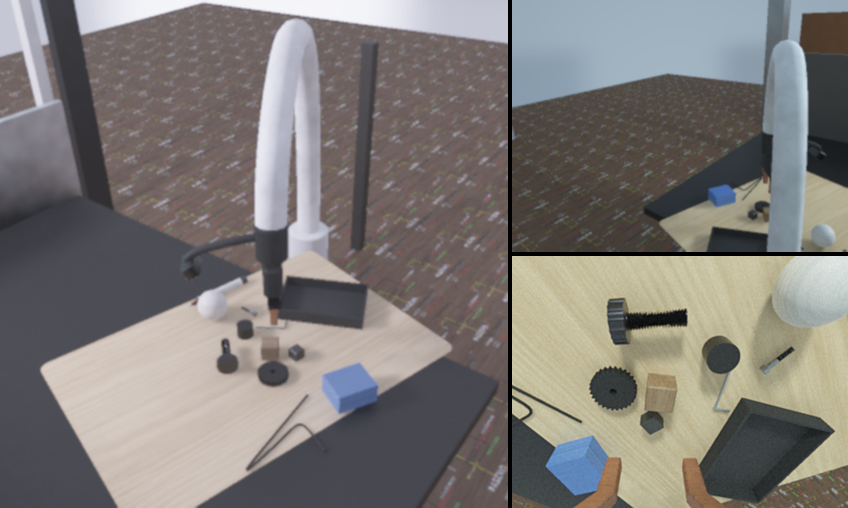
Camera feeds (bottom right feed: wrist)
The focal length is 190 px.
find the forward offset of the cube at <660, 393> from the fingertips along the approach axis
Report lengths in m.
0.070 m
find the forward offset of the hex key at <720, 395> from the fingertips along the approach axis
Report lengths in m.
0.097 m
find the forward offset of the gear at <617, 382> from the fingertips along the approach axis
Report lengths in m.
0.089 m
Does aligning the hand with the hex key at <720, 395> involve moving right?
yes
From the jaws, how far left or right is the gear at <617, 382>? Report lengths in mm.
38 mm to the left
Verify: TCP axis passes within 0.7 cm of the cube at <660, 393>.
no
